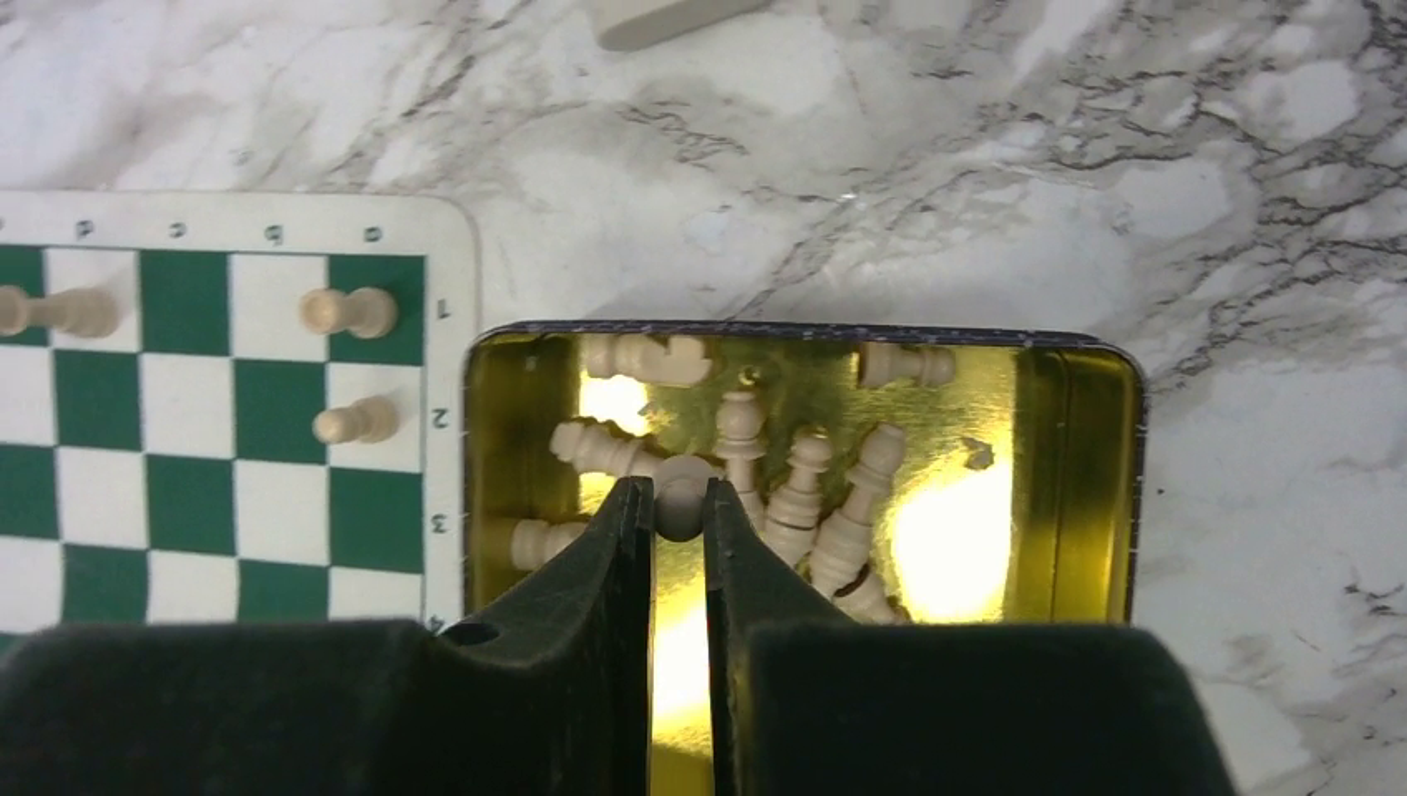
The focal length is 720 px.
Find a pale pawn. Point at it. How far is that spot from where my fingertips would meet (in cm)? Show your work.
Where the fingertips would meet: pixel (682, 493), depth: about 14.9 cm
Pale pawn: pixel (891, 364), depth: about 20.8 cm
Forward = object depth - fingertip depth = 20.8 - 14.9 = 5.9 cm
Right of the fingertips: about 5.8 cm
Down from the fingertips: about -3.0 cm
Distance = sqrt(forward^2 + right^2 + down^2) = sqrt(5.9^2 + 5.8^2 + (-3.0)^2) = 8.8 cm
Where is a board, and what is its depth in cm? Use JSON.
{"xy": [188, 514], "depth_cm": 26.4}
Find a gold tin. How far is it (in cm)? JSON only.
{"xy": [1009, 521], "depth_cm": 22.4}
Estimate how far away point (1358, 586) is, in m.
0.216
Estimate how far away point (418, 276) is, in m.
0.243
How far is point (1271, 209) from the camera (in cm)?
20.8
